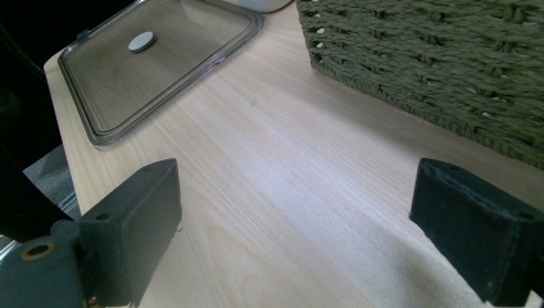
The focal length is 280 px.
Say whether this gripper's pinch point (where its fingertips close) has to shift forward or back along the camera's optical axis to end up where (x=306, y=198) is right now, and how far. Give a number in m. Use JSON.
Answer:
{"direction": "forward", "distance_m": 0.041}

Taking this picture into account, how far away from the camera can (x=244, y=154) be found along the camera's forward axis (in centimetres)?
18.7

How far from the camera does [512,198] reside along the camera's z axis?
67mm

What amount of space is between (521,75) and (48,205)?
530 millimetres

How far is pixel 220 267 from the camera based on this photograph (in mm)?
146

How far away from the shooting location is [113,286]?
6.2 cm

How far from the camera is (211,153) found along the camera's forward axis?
0.650 feet

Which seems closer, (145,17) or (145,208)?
(145,208)

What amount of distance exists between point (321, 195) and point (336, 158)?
0.025 m

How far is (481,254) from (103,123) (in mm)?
296

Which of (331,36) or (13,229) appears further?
(13,229)

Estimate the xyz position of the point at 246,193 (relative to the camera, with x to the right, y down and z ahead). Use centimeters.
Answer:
(-1.5, 2.4, 16.8)

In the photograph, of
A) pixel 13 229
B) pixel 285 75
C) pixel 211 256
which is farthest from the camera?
pixel 13 229

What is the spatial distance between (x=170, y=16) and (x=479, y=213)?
0.416 meters

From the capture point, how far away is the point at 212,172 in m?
0.187

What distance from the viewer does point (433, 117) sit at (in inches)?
5.91

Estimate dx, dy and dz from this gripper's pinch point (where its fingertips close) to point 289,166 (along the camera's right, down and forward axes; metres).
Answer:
(0.002, 0.002, 0.057)

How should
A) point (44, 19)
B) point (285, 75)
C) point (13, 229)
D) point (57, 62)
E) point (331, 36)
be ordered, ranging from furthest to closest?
point (44, 19) > point (57, 62) > point (13, 229) > point (285, 75) > point (331, 36)

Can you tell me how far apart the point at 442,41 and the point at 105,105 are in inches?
11.67

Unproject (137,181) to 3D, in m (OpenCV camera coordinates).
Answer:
(-0.038, 0.008, 0.078)

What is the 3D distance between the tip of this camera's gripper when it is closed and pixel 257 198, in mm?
57

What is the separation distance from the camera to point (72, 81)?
0.350 m

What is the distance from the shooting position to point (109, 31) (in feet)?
1.397

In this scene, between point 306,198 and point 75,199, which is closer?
point 306,198

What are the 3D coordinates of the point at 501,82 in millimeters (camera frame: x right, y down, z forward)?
(92, -28, 111)

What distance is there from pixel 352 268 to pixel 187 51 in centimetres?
26.7

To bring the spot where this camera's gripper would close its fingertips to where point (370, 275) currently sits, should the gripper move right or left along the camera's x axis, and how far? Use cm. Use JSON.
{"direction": "right", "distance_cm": 3.4}
